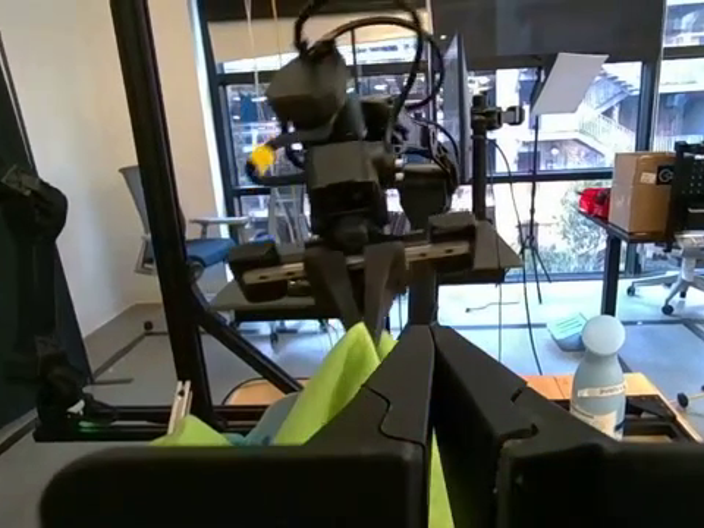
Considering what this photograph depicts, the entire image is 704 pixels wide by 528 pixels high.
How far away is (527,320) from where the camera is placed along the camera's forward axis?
3.129 metres

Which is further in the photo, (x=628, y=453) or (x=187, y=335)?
(x=187, y=335)

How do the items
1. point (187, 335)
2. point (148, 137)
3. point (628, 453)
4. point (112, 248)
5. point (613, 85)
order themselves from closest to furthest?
point (628, 453)
point (148, 137)
point (187, 335)
point (613, 85)
point (112, 248)

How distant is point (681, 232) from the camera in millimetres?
2033

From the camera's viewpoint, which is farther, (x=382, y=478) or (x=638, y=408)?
(x=638, y=408)

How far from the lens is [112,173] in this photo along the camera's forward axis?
3464mm

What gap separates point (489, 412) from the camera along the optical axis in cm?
6.5

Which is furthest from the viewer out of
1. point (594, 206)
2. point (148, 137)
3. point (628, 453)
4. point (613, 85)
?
point (613, 85)

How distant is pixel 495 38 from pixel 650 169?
1650 millimetres

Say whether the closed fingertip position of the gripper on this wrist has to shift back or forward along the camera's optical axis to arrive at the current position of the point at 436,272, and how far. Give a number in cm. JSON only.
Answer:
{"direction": "forward", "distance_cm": 27.1}

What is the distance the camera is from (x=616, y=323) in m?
0.515

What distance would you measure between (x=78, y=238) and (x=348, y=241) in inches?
131.25

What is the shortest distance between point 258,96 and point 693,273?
135.26 inches

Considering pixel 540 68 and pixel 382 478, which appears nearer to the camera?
pixel 382 478

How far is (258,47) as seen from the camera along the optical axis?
11.648ft

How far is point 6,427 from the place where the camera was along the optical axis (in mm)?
2400

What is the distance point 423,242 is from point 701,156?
2180 mm

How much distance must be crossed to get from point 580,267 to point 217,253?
2720 millimetres

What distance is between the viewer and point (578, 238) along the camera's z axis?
11.470 ft

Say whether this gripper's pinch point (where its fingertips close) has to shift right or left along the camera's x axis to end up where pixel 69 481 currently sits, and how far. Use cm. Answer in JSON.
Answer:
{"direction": "left", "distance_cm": 4.0}

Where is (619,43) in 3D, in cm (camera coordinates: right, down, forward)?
(184.3, -151.9, 309.9)

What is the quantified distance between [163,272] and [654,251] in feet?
12.185

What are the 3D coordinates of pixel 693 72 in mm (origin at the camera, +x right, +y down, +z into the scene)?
(2358, -1324, 3068)

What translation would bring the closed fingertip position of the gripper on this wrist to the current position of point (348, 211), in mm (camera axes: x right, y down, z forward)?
(-21, -57, 248)

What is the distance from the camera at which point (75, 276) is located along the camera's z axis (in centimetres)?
317.6

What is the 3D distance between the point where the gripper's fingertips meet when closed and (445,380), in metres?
0.024

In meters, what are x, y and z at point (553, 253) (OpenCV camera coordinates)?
(1.567, -0.084, 3.559)
